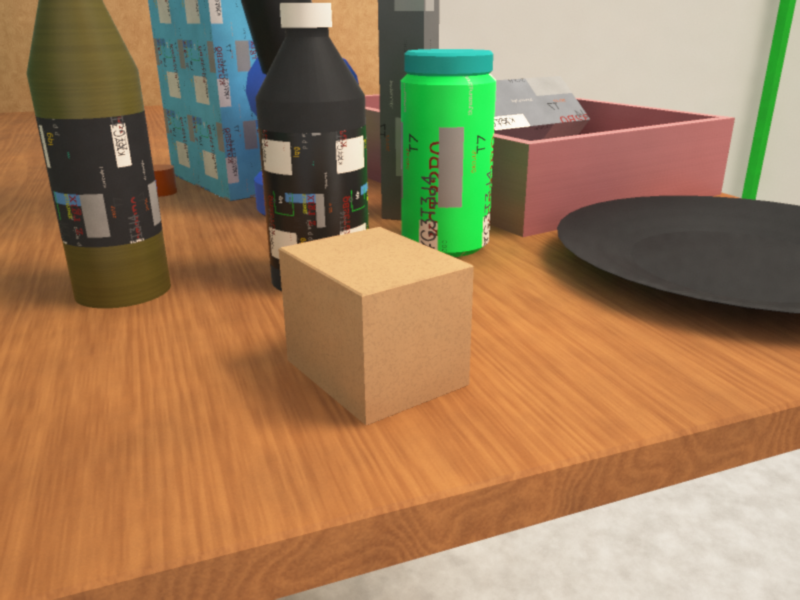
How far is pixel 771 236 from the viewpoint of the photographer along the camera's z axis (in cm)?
52.7

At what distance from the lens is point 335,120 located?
0.394m

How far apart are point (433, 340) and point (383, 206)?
30.8cm

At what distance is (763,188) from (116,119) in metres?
2.858

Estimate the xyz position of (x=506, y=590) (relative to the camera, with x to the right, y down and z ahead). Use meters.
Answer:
(0.210, 0.574, 1.322)

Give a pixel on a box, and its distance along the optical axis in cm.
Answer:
[377, 320], 27.9 cm

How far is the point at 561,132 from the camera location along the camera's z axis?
751mm

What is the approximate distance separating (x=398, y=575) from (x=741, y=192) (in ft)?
7.248

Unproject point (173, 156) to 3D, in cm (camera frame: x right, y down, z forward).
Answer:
(-25.5, -16.1, 75.2)

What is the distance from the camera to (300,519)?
0.240 metres

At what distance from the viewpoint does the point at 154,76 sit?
1.367m

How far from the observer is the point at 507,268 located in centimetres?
47.8

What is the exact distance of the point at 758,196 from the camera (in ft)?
8.928

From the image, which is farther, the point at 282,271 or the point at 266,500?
the point at 282,271

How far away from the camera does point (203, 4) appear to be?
0.597 m

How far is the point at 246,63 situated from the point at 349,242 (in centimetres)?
37.0

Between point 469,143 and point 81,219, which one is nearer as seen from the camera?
point 81,219

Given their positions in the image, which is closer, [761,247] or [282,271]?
[282,271]
